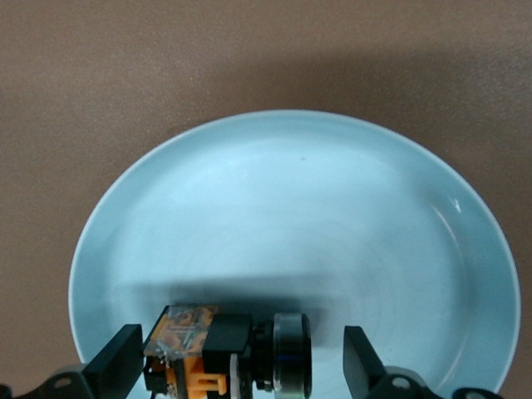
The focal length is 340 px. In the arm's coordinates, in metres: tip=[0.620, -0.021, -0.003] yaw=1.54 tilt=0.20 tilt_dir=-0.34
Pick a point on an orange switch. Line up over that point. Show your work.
Orange switch: pixel (222, 358)
Spot straight below the gripper: (242, 344)
Error right in the image ≈ -0.004 m
Error up in the image ≈ 0.019 m, ignoring height (the point only appears below the landing spot because of the viewpoint)
Image right, in the arm's axes = (cos(yaw), sin(yaw)) = (cos(1.54), sin(1.54)) = (0.031, 1.000)
Image up, in the arm's axes = (-sin(yaw), cos(yaw)) = (-1.000, 0.031)
Move = error right × image right + error up × image up = -0.004 × (0.031, 1.000) + 0.019 × (-1.000, 0.031) = (-0.019, -0.003) m
New position = tip + move = (0.620, -0.021) + (-0.019, -0.003) = (0.601, -0.024) m
Length of the move = √((-0.019)² + (-0.003)²) = 0.019 m
Lined up before the move (within 0.02 m)? 0.019 < 0.02, so yes
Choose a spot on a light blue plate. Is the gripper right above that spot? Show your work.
Light blue plate: pixel (332, 221)
Spot straight below the gripper: (242, 344)
Error right in the image ≈ 0.039 m
Error up in the image ≈ 0.064 m
Image right, in the arm's axes = (cos(yaw), sin(yaw)) = (cos(1.54), sin(1.54)) = (0.031, 1.000)
Image up, in the arm's axes = (-sin(yaw), cos(yaw)) = (-1.000, 0.031)
Move = error right × image right + error up × image up = 0.039 × (0.031, 1.000) + 0.064 × (-1.000, 0.031) = (-0.063, 0.041) m
New position = tip + move = (0.620, -0.021) + (-0.063, 0.041) = (0.557, 0.020) m
Length of the move = √((-0.063)² + 0.041²) = 0.075 m
Lined up (within 0.02 m)? 0.075 ≥ 0.02, so no
